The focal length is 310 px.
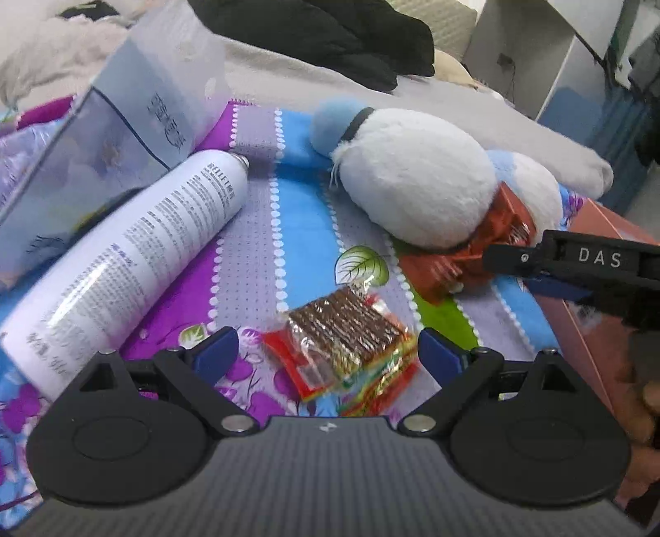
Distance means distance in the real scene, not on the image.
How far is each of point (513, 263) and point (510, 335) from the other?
10.9 cm

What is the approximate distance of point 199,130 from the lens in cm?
20.4

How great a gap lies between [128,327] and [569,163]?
34.67 inches

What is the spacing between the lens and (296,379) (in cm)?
15.4

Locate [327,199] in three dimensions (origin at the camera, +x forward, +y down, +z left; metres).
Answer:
(0.277, -0.054, 0.002)

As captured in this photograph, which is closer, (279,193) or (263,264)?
(263,264)

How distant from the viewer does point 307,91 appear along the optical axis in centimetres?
34.1

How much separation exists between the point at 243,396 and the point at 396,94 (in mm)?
507

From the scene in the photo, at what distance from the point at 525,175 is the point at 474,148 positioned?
0.203 ft

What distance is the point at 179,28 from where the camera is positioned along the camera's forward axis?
13.4 cm

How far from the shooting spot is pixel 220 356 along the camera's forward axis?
12.0cm

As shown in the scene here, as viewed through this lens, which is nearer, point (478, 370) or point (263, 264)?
point (478, 370)

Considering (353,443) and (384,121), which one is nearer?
(353,443)

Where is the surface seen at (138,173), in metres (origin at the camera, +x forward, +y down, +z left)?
(0.152, -0.051, 0.113)

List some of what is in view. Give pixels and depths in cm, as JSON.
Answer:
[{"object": "white cylindrical spray can", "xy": [136, 256], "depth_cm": 13.5}]

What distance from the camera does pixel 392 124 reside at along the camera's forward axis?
226mm

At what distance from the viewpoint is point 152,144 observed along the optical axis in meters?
0.15

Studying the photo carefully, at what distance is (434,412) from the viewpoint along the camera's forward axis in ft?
0.21
